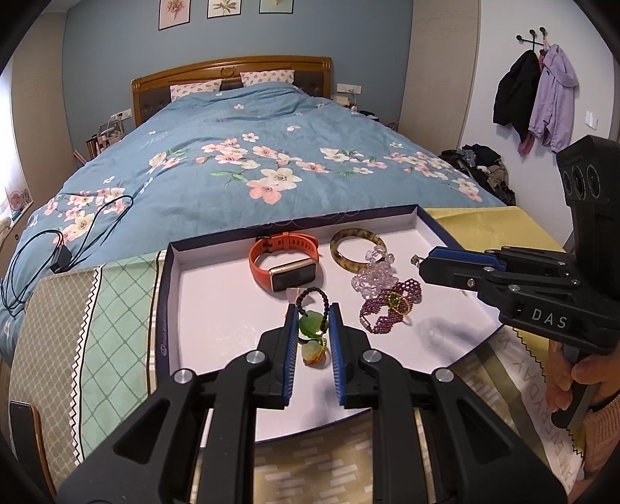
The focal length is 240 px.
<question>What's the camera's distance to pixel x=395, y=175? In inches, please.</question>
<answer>Depth: 25.2 inches.</answer>
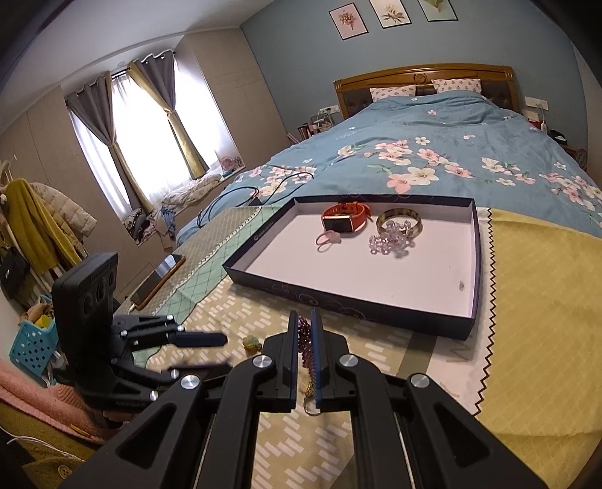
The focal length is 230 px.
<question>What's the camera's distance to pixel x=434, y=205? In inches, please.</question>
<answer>Depth: 10.7 inches.</answer>
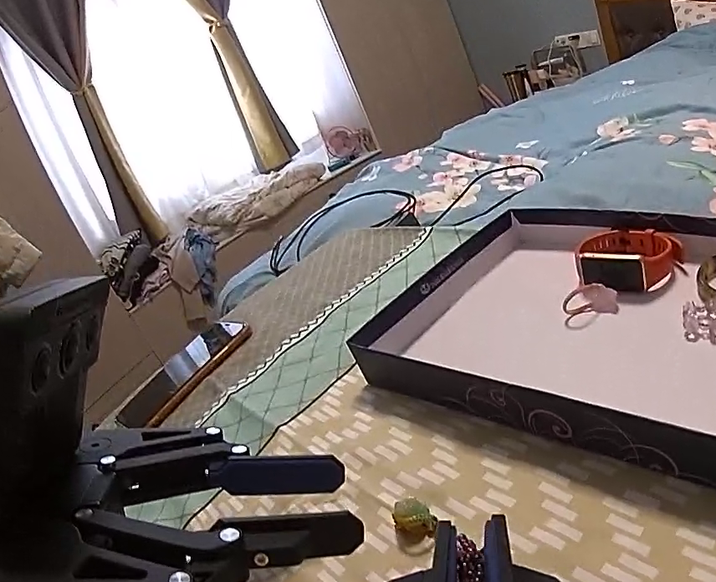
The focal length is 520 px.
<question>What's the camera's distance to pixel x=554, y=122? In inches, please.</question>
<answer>Depth: 45.2 inches.</answer>
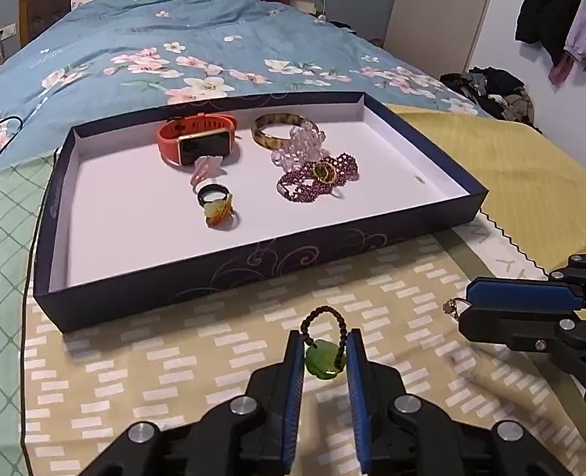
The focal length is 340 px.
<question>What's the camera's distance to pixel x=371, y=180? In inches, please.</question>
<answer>Depth: 10.6 inches.</answer>
